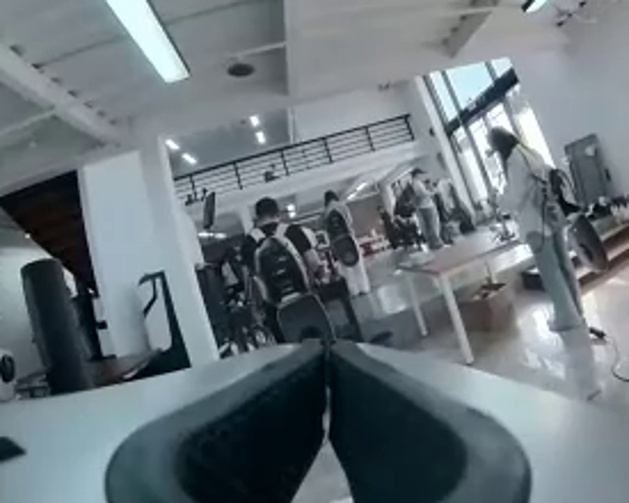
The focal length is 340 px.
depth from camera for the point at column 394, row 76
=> 10.7 feet
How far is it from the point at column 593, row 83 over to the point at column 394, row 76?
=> 9.1 feet
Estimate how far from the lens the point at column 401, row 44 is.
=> 9.9 feet
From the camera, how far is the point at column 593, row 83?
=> 10.9 feet
